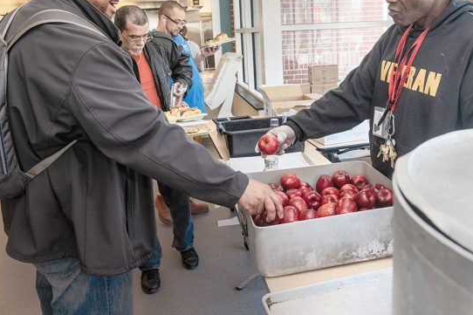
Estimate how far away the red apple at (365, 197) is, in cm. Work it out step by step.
Endpoints: (353, 198), (376, 198)
Physical size ≈ 6.8 cm
Size in the image = 376 - 353 = 23 px
Focal length ≈ 420 px
Distance = focal length * physical size / size in the image = 420 * 6.8 / 23 = 124.2 cm
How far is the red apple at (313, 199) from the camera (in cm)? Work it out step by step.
Endpoints: (313, 189), (313, 208)
Physical size ≈ 6.2 cm
Size in the image = 208 - 189 = 19 px
Distance = focal length * physical size / size in the image = 420 * 6.2 / 19 = 137.1 cm
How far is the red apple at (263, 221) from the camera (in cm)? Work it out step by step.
Endpoints: (254, 223), (281, 218)
Physical size ≈ 8.4 cm
Size in the image = sqrt((281 - 254)^2 + (223 - 218)^2) = 27 px
Distance = focal length * physical size / size in the image = 420 * 8.4 / 27 = 130.7 cm
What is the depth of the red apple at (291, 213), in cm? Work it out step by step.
Endpoints: (289, 205), (289, 223)
Physical size ≈ 5.3 cm
Size in the image = 223 - 205 = 18 px
Distance = focal length * physical size / size in the image = 420 * 5.3 / 18 = 123.7 cm
